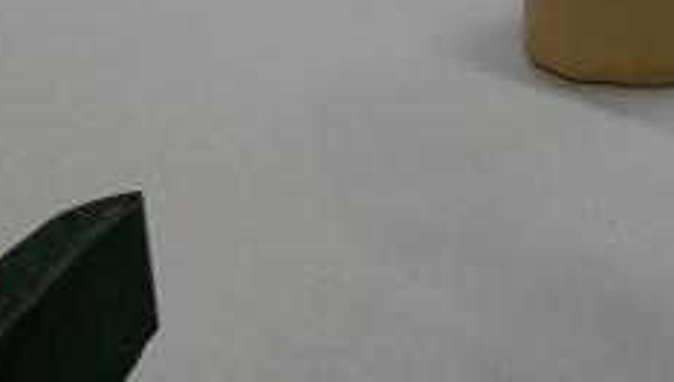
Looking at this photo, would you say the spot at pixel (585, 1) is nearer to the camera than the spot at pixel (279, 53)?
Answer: Yes
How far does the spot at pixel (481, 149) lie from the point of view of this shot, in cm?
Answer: 22.7 cm
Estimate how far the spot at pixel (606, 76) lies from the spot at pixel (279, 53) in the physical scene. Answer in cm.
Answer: 14.0 cm
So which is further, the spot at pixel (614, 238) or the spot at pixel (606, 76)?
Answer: The spot at pixel (606, 76)
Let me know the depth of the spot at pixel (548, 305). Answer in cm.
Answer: 17.7 cm
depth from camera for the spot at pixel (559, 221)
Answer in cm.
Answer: 20.0 cm
